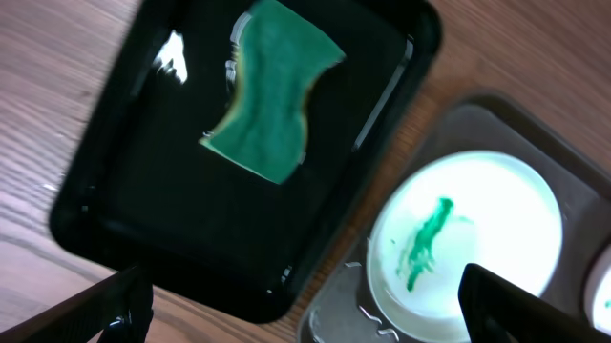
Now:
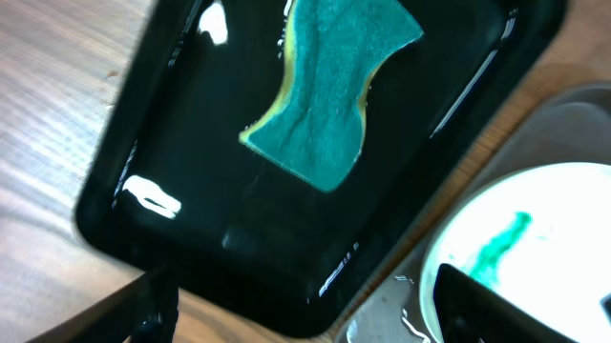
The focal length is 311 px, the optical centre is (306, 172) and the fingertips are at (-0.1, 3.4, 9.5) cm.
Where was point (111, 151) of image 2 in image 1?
[83, 160]
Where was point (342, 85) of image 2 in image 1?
[283, 95]
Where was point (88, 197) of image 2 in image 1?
[60, 207]
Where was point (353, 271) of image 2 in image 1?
[306, 259]
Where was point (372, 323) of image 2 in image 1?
[331, 310]
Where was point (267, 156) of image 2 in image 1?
[226, 157]
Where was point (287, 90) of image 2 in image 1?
[240, 101]
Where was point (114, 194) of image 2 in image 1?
[84, 201]
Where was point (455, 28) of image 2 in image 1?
[370, 50]
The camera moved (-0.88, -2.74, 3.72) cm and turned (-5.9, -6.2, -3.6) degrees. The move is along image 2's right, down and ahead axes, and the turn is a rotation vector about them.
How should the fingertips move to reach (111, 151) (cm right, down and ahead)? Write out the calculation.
In image 1: (83, 160)
Lens distortion: small
With the camera's turn undone = (83, 160) rotated by (5.9, 6.2, 3.6) degrees = (130, 117)
Disparity in y = 117 − 151 = -34 px
Pixels from centre = 117 − 172 = -55 px
Depth = (focal length × move down − pixels from centre × move ahead) ÷ disparity = (311 × (-2.74) − (-55) × 3.72) ÷ (-34) = (-852.14 − (-204.6)) ÷ (-34) = -647.54 ÷ (-34) = 19.0 cm
Right of the camera ≈ -12.1 cm
Down from the camera ≈ -1.3 cm
From the fingertips = (right, down, depth) − fingertips = (-12.1, -1.3, 19.0) − (-0.1, 3.4, 9.5) = (-12.0, -4.7, 9.5) cm
Would the fingertips close on that exact spot? no
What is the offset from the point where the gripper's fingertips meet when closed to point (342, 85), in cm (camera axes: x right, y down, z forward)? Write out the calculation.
In image 1: (283, 95)
Lens distortion: small
With the camera's turn undone = (283, 95) rotated by (5.9, 6.2, 3.6) degrees = (323, 60)
Disparity in y = 60 − 85 = -25 px
Pixels from centre = 60 − 172 = -112 px
Depth = (focal length × move down − pixels from centre × move ahead) ÷ disparity = (311 × (-2.74) − (-112) × 3.72) ÷ (-25) = (-852.14 − (-416.64)) ÷ (-25) = -435.5 ÷ (-25) = 17.4 cm
Right of the camera = (x − centre x) × depth ÷ focal length = (342 − 306) × 17.4 ÷ 311 = 2.0 cm
Down from the camera = (y − centre y) × depth ÷ focal length = (85 − 172) × 17.4 ÷ 311 = -4.9 cm
From the fingertips = (right, down, depth) − fingertips = (2.0, -4.9, 17.4) − (-0.1, 3.4, 9.5) = (2.1, -8.3, 7.9) cm
Would the fingertips close on that exact spot? no
